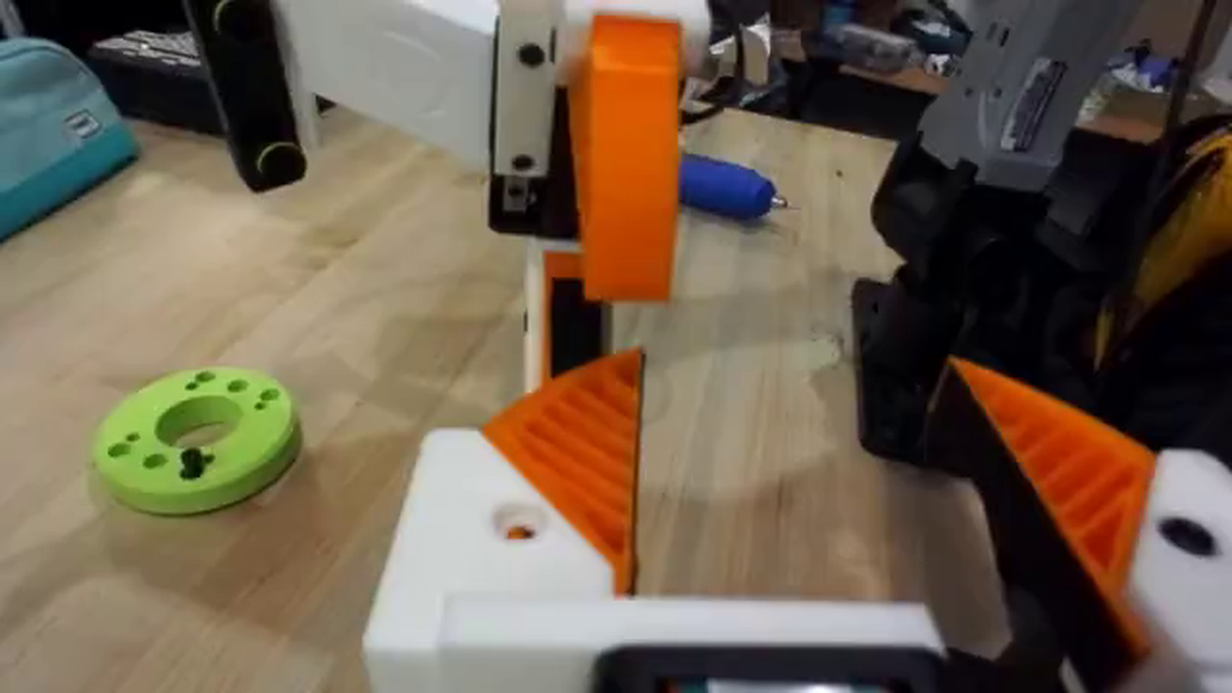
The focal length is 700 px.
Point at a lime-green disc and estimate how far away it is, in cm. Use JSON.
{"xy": [174, 474], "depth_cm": 32.2}
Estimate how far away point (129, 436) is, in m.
0.337
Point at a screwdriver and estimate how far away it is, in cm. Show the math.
Pixel: (728, 191)
Edge pixels: (724, 216), (738, 166)
Apparent size = sqrt((738 - 724)^2 + (216 - 166)^2) = 52 px
Actual size ≈ 4.5 cm
Distance from the camera = focal length * actual size / apparent size = 700 * 4.5 / 52 = 60.6 cm
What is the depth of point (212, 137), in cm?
65.0
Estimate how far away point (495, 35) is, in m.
0.227
